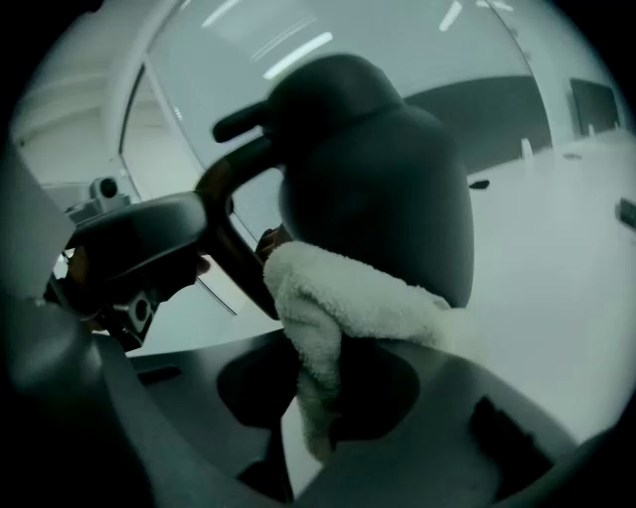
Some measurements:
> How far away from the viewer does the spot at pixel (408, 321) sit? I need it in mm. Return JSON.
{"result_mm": 66}
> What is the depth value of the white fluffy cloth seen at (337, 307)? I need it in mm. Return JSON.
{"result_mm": 67}
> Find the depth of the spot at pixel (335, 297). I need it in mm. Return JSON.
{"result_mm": 67}
